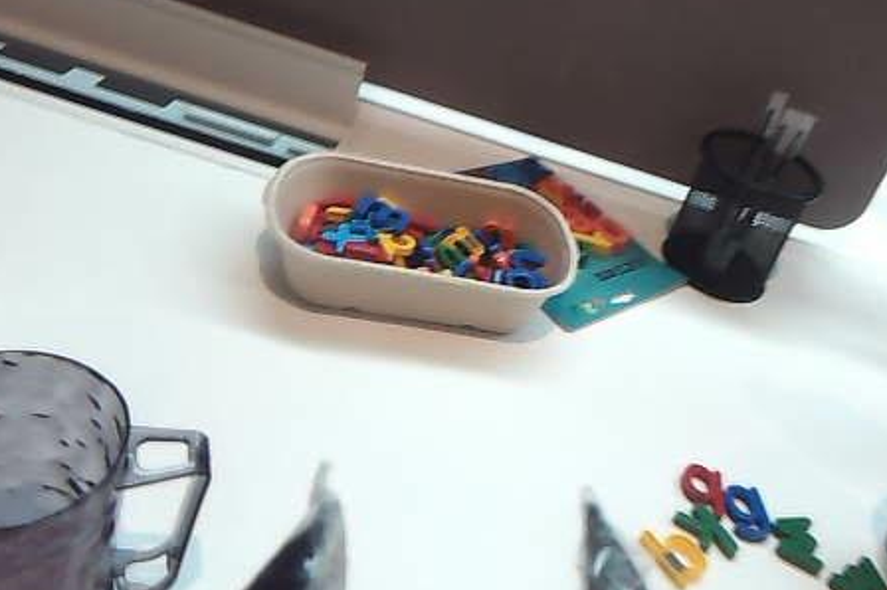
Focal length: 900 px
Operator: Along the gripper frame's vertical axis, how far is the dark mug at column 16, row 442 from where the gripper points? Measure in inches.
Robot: Go 7.2 in down.
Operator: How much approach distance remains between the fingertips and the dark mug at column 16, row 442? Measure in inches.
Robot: 6.5 in more.
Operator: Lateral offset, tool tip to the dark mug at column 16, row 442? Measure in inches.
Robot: Maybe 7.4 in to the left.
